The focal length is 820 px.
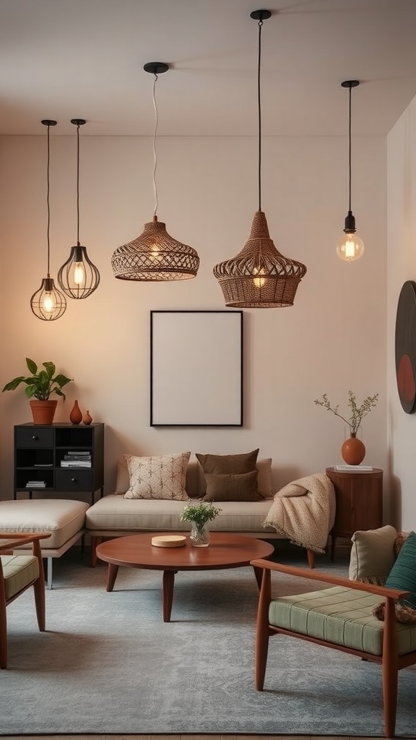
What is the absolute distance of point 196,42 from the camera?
4980 millimetres

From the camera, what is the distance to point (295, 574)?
3.75 metres

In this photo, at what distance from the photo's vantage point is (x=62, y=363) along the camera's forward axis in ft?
23.3

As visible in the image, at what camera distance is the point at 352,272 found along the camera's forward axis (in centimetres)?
702

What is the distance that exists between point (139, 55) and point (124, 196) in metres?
2.01

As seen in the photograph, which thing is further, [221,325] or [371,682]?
[221,325]

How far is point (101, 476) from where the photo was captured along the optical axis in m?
6.94

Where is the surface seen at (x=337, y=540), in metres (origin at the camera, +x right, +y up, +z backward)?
(1.10, -1.45, -6.92)

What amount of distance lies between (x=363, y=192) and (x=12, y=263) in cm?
310

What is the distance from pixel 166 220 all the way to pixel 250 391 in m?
1.65

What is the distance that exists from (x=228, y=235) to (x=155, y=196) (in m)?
0.71

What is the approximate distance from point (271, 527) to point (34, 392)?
7.34 feet

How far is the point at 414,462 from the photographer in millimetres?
5922

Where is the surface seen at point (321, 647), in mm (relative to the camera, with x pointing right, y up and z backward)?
(625, -1522, -4480)

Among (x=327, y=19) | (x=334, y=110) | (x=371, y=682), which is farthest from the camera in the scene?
(x=334, y=110)

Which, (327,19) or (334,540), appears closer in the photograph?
(327,19)

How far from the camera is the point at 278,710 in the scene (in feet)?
11.6

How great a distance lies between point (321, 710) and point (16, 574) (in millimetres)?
1720

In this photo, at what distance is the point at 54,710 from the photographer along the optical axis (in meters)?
3.50

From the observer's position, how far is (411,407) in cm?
587

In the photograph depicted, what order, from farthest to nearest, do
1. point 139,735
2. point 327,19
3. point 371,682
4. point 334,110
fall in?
point 334,110, point 327,19, point 371,682, point 139,735

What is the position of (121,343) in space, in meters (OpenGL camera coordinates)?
(-0.75, 0.23, -7.09)

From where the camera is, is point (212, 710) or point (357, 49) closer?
point (212, 710)
